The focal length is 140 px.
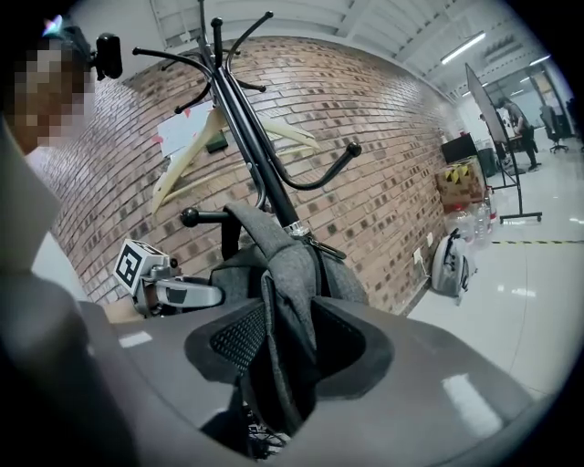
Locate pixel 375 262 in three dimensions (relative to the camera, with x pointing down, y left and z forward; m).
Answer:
(0.164, -0.445, 0.668)

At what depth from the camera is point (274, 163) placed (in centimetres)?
20.1

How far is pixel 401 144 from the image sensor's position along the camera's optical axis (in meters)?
0.745

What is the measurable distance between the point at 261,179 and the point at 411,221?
39.82 inches

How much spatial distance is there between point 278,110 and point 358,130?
455 mm

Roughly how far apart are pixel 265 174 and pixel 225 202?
36.5 centimetres

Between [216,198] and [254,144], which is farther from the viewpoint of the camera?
[216,198]

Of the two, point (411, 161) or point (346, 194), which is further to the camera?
point (411, 161)

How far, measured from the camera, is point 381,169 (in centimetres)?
68.0

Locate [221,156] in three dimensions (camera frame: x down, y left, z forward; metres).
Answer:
(-0.305, 0.289, 0.481)

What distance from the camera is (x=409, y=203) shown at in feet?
2.448

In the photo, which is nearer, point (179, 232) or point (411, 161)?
point (179, 232)

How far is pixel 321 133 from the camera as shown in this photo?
586 mm

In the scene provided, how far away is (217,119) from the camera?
226 mm

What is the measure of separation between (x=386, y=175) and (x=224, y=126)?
2.753 ft

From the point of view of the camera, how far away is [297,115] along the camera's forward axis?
55.6 centimetres

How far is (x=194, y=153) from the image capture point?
222mm
